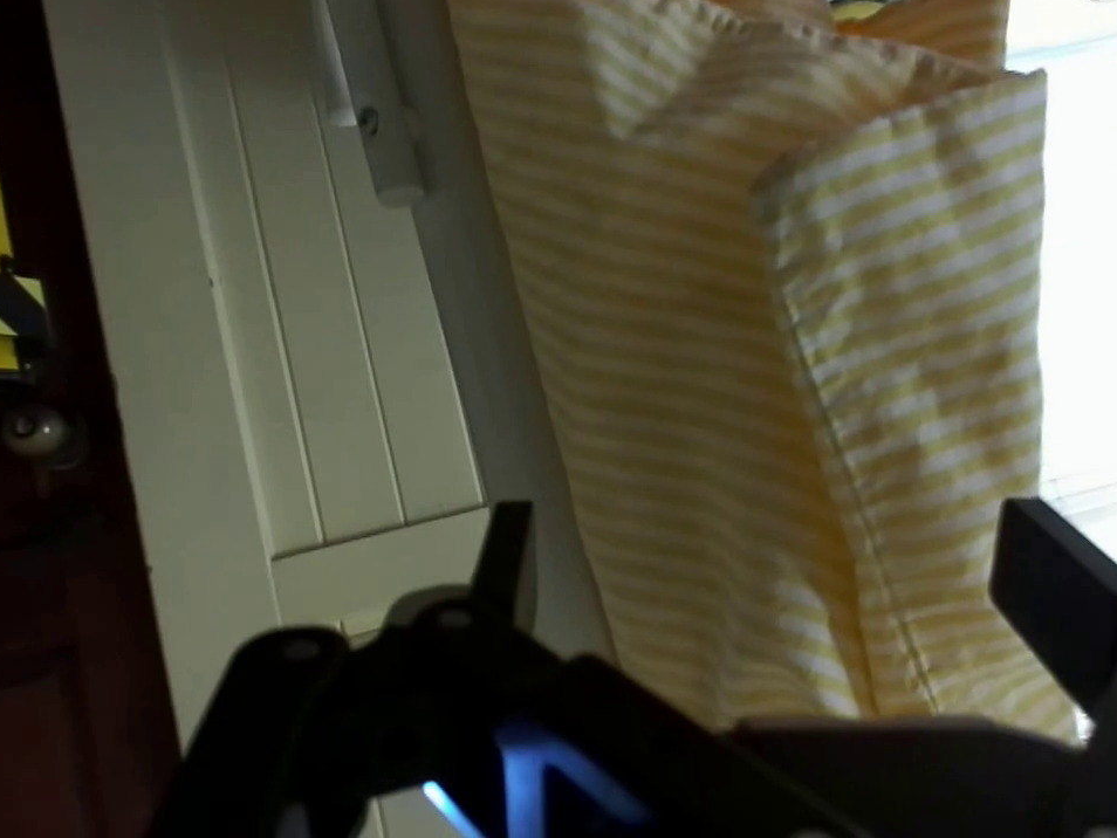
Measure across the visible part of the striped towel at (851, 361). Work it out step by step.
Actual span ≈ 13.5 cm
Edges: (542, 374), (1035, 354)
Span in the image = sqrt((1035 - 542)^2 + (374 - 354)^2) = 493 px
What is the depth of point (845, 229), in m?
0.20
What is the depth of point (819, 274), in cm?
20.2
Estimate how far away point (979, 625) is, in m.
0.22
